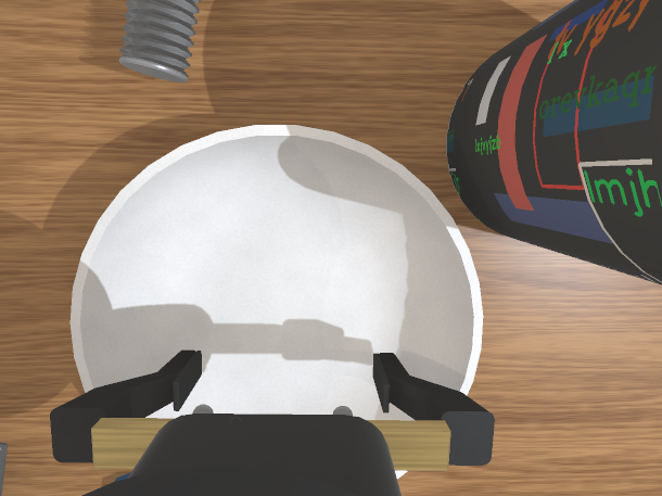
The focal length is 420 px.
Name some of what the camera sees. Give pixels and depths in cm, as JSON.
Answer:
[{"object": "can", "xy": [577, 134], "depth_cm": 7.8}, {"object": "bowl", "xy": [277, 276], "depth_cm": 15.9}]

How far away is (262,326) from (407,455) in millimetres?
77

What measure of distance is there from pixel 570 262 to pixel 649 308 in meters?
0.040

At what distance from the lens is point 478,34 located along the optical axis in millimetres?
152

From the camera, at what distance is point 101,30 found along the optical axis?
0.146 meters

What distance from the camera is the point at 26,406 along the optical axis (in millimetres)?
168

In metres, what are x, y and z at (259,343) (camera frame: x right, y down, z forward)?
(-0.028, 0.037, 0.163)

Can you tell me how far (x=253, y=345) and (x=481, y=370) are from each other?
9.4cm

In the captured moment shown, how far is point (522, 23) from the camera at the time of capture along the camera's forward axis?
0.152 metres

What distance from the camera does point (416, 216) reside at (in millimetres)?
139

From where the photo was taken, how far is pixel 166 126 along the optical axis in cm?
15.2

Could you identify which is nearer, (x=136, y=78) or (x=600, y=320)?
(x=136, y=78)

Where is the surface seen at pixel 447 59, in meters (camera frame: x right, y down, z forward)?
(0.042, -0.068, 0.153)

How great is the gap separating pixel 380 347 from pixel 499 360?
52 millimetres

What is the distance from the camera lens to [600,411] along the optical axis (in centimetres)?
18.0

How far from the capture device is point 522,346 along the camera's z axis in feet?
0.568
